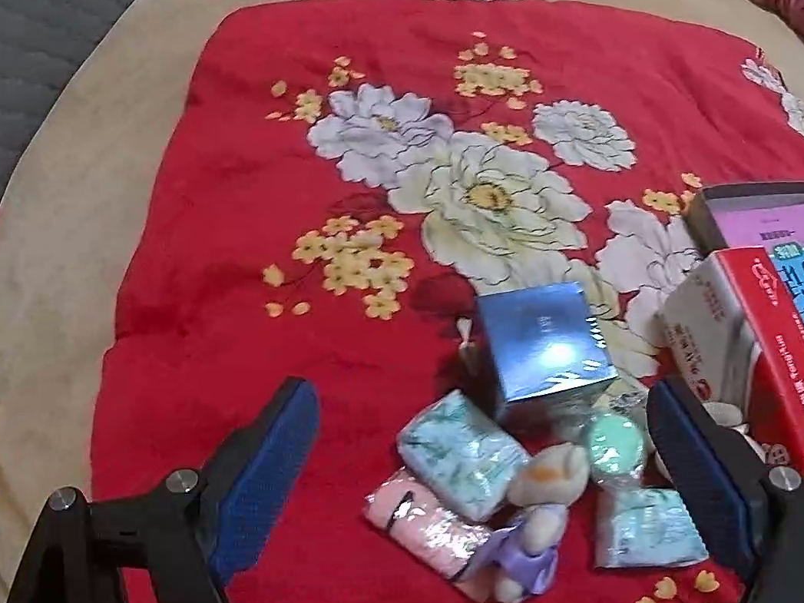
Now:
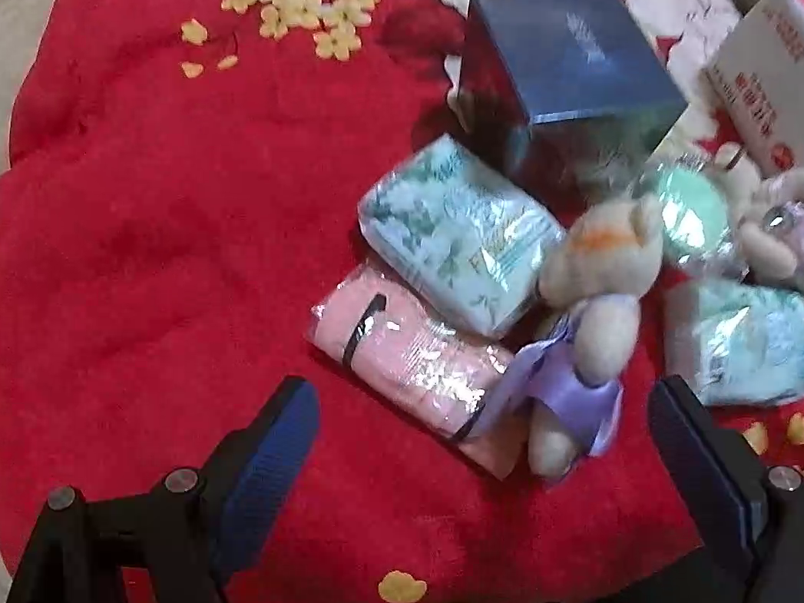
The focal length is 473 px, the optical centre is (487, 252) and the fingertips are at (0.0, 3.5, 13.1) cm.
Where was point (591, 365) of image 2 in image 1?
[531, 545]
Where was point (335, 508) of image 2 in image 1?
out of view
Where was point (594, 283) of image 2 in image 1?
[540, 497]
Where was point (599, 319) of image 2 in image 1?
[537, 520]
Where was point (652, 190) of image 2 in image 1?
[586, 437]
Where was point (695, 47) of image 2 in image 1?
[650, 296]
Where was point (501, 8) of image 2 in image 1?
[494, 308]
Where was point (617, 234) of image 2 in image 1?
[554, 471]
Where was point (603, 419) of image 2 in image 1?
[541, 574]
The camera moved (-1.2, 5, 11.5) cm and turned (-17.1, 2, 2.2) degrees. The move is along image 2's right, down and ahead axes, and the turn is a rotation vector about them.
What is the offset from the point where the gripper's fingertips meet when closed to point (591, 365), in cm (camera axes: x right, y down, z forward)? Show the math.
Match in image 1: (531, 545)
Lens distortion: too large to triangulate
Estimated depth ≈ 13.8 cm
Right of the camera ≈ 3.2 cm
Down from the camera ≈ 3.4 cm
From the fingertips = (right, down, depth) - fingertips = (3.2, 3.4, 13.8) - (0.0, 3.5, 13.1) = (3.2, -0.1, 0.7) cm
Is that point where the fingertips would close? maybe
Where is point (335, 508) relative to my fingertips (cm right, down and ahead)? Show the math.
Match in image 1: out of view, so can't triangulate
Estimated depth ≈ 15.6 cm
Right of the camera ≈ -5.9 cm
Down from the camera ≈ 9.9 cm
From the fingertips = (right, down, depth) - fingertips = (-5.9, 9.9, 15.6) - (0.0, 3.5, 13.1) = (-5.9, 6.4, 2.5) cm
Is that point where the fingertips would close? no
